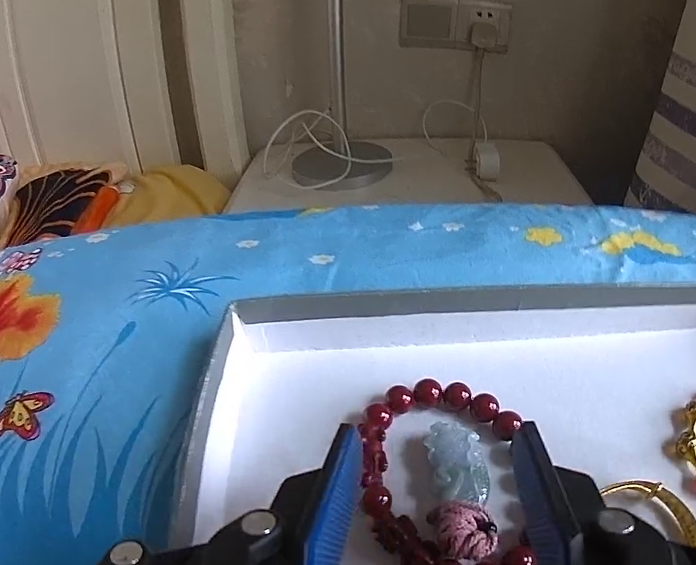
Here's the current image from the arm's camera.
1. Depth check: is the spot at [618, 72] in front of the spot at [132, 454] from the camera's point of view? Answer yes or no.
no
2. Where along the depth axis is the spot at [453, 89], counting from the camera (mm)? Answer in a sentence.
I'd estimate 704 mm.
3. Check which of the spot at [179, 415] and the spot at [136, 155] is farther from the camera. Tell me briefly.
Probably the spot at [136, 155].
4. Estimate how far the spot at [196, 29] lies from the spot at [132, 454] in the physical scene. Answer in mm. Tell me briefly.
Somewhere around 633 mm.
